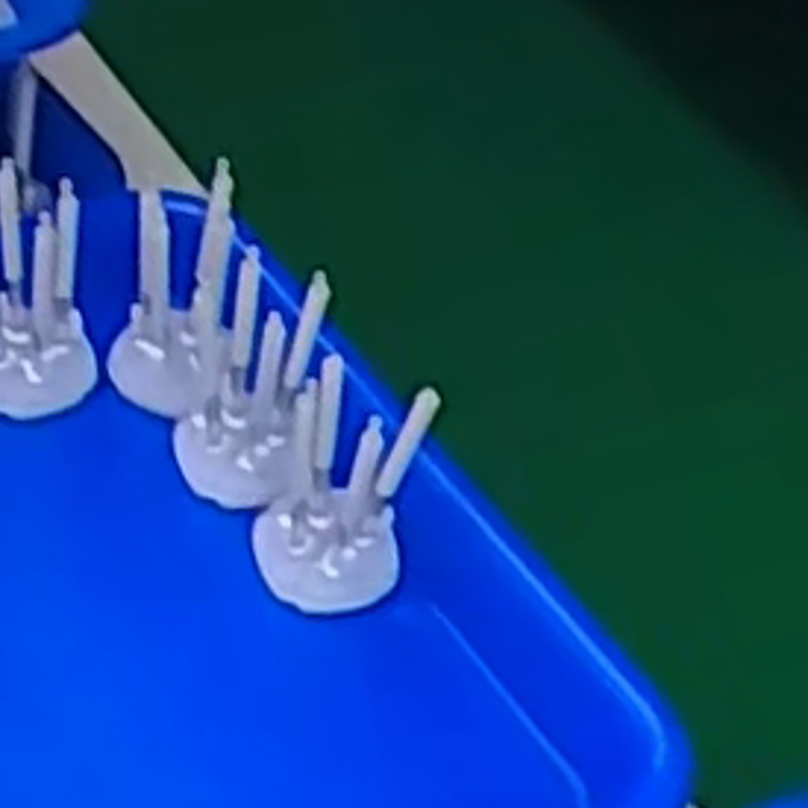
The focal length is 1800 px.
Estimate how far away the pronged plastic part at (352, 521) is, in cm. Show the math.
Edges: (422, 388), (345, 613)
Actual span ≈ 5.9 cm
Apparent span = sqrt((422 - 345)^2 + (613 - 388)^2) = 238 px
Distance = focal length * actual span / apparent span = 1800 * 5.9 / 238 = 44.6 cm
